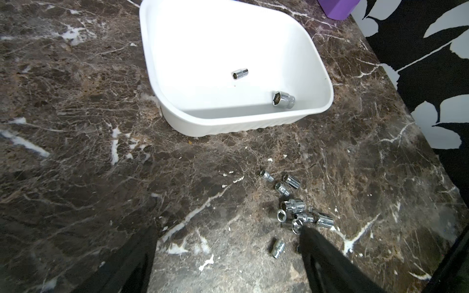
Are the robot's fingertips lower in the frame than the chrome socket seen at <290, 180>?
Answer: Yes.
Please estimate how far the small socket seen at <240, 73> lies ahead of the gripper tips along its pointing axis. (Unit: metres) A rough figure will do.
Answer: Along where the gripper points, the separation between its tips and the small socket seen at <240, 73> is 0.21 meters.
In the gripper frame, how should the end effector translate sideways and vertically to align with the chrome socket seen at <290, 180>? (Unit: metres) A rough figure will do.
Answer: To center the chrome socket seen at <290, 180> on the tool axis, the gripper moves 0.09 meters to the right and 0.06 meters down.
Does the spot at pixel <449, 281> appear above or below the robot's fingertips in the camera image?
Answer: In the camera image, the spot at pixel <449, 281> is below the robot's fingertips.
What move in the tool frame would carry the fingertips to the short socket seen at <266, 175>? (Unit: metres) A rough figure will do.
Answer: In the end effector's own frame, reaching the short socket seen at <266, 175> takes a move of 0.05 meters to the right, 0.05 meters down and 0.12 meters forward.
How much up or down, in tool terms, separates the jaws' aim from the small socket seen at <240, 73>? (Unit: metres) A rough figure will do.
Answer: In end-effector coordinates, the vertical delta from the gripper's pointing axis to the small socket seen at <240, 73> is 0.06 meters up.
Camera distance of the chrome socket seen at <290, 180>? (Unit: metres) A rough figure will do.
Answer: The chrome socket seen at <290, 180> sits 0.23 meters from the camera.
